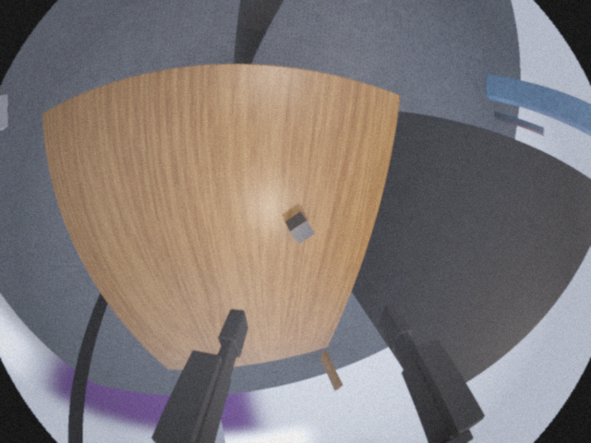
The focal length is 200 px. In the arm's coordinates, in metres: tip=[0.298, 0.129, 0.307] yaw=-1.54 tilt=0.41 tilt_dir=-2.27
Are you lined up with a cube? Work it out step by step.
Cube: at (299, 227)
Spot straight below the gripper: (255, 181)
Error right in the image ~ 0.067 m
Error up in the image ~ -0.087 m
Image right, in the arm's axes = (cos(yaw), sin(yaw)) = (cos(-1.54), sin(-1.54)) = (0.031, -1.000)
Image up, in the arm's axes = (-sin(yaw), cos(yaw)) = (1.000, 0.031)
Move = error right * image right + error up * image up = 0.067 * (0.031, -1.000) + (-0.087) * (1.000, 0.031) = (-0.085, -0.070) m
Goal = tip + move = (0.298, 0.129) + (-0.085, -0.070) = (0.213, 0.059) m
Length of the move = sqrt((-0.085)**2 + (-0.070)**2) = 0.110 m
Lined up (within 0.02 m)? 0.110 >= 0.02, so no
